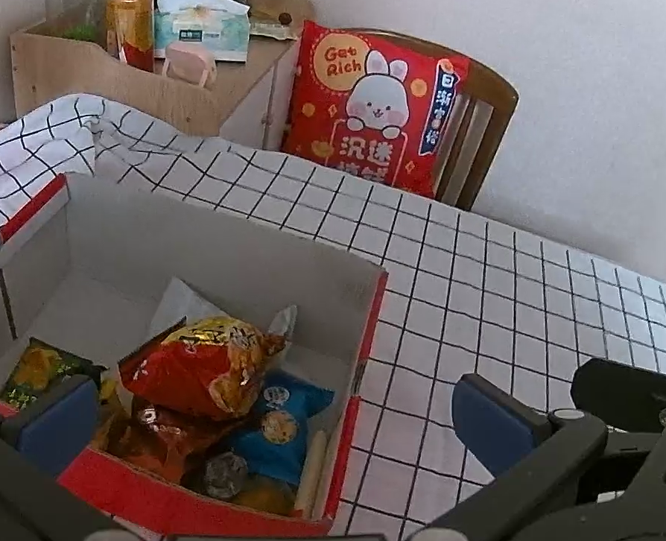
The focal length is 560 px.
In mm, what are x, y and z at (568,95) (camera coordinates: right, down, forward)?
(548, -391, 1157)

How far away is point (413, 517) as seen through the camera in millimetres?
380

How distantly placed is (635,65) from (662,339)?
78.1 cm

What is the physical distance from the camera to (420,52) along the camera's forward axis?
111.2 centimetres

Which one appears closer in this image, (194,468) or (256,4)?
(194,468)

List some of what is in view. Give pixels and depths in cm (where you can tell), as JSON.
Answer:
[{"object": "red cardboard box", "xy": [0, 392]}, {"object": "blue packet", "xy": [283, 422], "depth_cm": 37.6}, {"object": "wooden cabinet", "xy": [149, 79], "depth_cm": 66.9}, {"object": "checked tablecloth", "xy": [492, 288], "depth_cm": 59.7}, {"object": "red rabbit cushion", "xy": [372, 101], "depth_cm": 109.1}, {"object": "red-orange bag", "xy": [208, 369], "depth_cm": 34.9}]

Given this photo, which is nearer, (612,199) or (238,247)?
(238,247)

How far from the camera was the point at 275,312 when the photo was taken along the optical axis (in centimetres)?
46.2

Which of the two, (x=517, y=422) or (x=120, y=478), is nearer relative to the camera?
(x=517, y=422)

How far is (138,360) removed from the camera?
34.4cm

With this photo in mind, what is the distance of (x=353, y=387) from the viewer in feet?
1.124

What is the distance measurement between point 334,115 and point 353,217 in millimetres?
534

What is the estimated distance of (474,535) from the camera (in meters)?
0.064

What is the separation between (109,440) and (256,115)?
0.687 metres

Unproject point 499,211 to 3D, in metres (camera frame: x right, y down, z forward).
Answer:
(0.424, -0.146, 1.366)

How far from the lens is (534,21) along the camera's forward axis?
107.2 centimetres

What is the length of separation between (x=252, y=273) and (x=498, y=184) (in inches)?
40.27

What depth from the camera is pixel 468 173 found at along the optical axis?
1.234 meters
